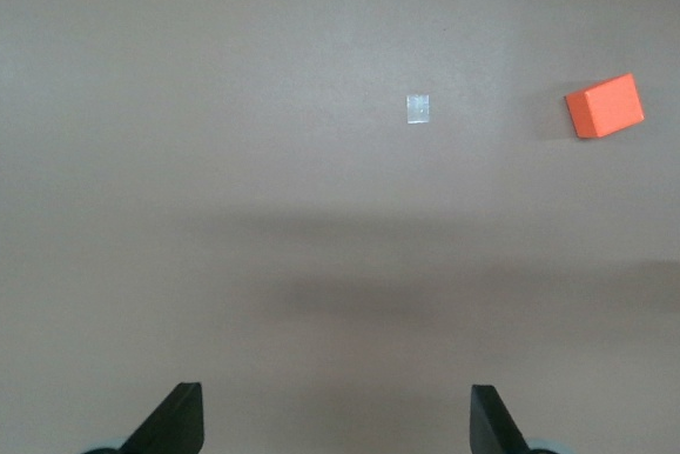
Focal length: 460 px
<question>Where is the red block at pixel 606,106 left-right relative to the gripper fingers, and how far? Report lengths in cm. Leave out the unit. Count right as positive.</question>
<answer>25.0</answer>
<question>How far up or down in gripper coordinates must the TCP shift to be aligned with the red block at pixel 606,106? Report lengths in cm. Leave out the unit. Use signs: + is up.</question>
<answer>15.2</answer>
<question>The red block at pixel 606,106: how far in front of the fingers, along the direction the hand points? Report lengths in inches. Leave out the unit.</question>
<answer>11.9</answer>
